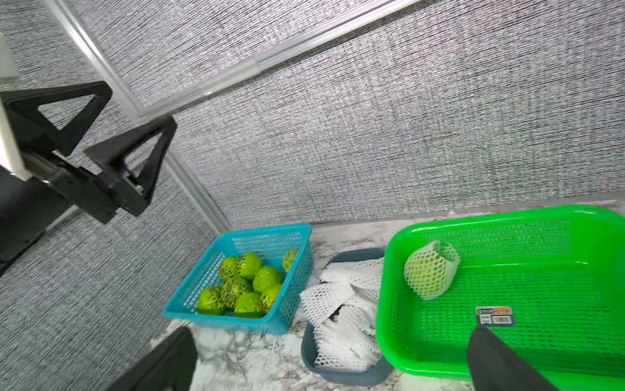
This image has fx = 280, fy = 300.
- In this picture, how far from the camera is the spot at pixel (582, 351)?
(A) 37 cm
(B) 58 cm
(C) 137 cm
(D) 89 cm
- (A)
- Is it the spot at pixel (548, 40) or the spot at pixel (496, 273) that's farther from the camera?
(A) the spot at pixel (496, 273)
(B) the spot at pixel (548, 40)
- (A)
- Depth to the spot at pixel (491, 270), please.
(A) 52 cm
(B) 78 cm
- (A)
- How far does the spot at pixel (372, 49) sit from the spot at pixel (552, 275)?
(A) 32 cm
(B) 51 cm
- (B)
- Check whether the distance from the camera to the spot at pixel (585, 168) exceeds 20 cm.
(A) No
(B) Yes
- (B)
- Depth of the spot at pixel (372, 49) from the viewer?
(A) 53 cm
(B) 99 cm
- (A)
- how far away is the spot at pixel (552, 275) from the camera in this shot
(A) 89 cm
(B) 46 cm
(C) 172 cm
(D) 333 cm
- (B)
